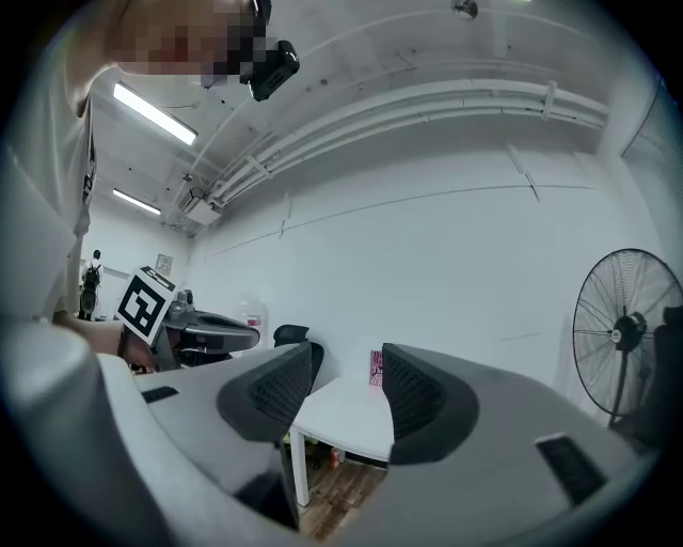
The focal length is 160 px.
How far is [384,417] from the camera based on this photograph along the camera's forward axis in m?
0.801

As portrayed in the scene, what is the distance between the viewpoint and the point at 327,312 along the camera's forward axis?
1280 mm

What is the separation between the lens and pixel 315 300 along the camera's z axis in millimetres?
1361

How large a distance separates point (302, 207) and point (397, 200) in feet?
3.452

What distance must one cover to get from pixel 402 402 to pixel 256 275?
2.075 meters

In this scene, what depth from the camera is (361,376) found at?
3.385 ft

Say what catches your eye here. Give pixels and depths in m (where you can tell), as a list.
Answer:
- table [343, 410]
- book [377, 366]: 0.975 m

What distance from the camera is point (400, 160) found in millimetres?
1309

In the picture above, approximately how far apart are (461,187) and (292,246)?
163.3cm

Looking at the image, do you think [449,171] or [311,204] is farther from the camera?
[311,204]

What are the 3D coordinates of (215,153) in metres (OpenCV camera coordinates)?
(-2.088, -1.906, 1.863)

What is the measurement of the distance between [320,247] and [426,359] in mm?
1439

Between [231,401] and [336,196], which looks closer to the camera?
[231,401]

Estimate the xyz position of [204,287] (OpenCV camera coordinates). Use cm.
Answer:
(-279.0, 35.6, 264.6)

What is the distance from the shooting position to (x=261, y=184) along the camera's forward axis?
96.58 inches

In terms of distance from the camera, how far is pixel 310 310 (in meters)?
1.362

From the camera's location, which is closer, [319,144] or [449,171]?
[449,171]

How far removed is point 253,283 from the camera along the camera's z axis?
1.833 m
